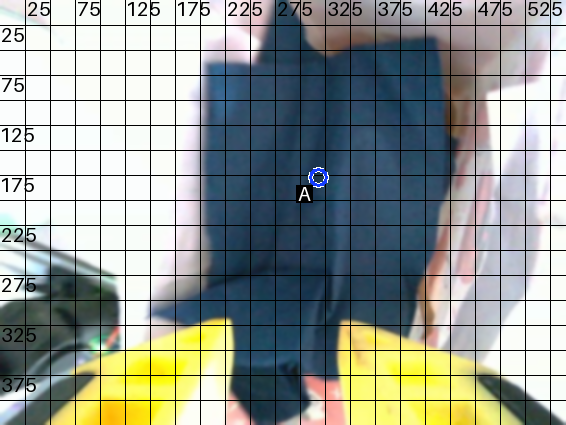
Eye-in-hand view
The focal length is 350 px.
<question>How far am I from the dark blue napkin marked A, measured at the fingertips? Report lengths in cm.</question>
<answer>around 12.3 cm</answer>
